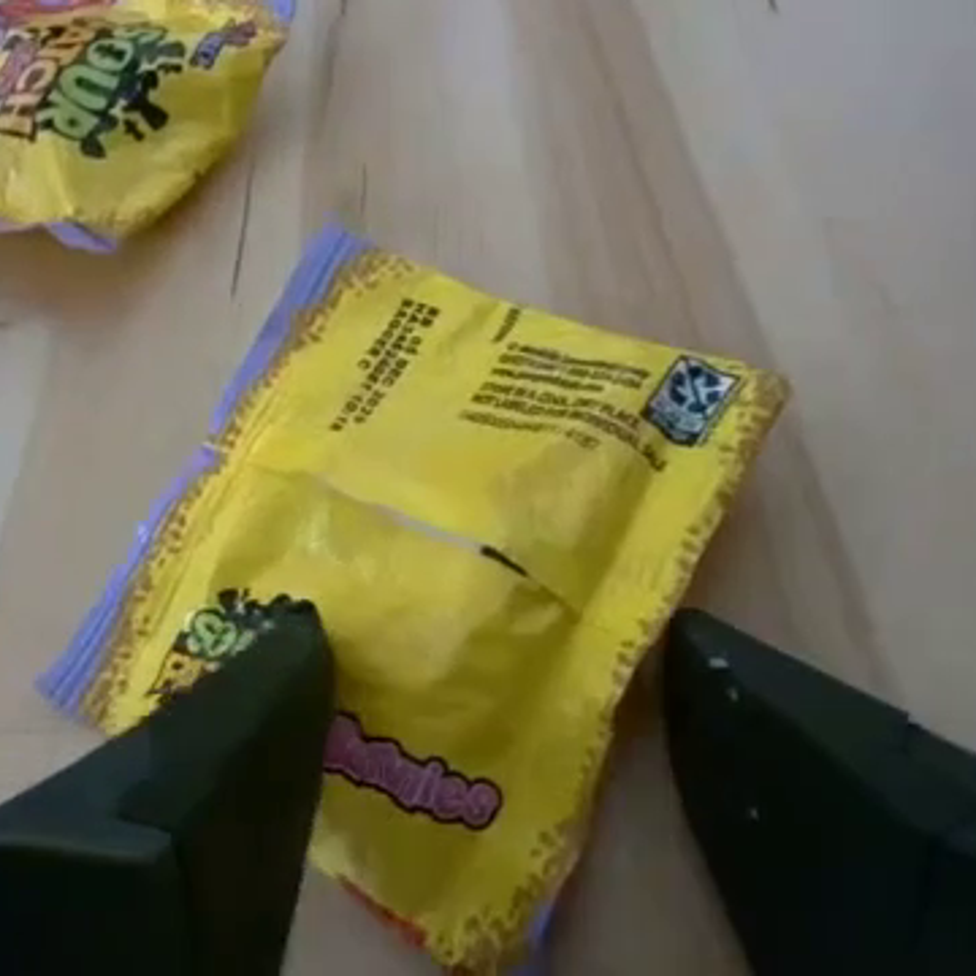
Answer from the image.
(1) How far is the yellow candy packet at 459,478 in front of your fingers, counting only the gripper's forward direction? Answer in mm. No need to be exact.
Solution: approx. 5 mm
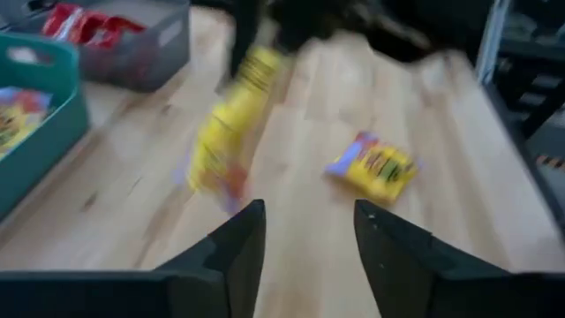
(2) How far is the yellow candy packet at 373,166 in front of your fingers, counting only the gripper's forward direction? Answer in mm. No need to be exact.
Solution: approx. 177 mm
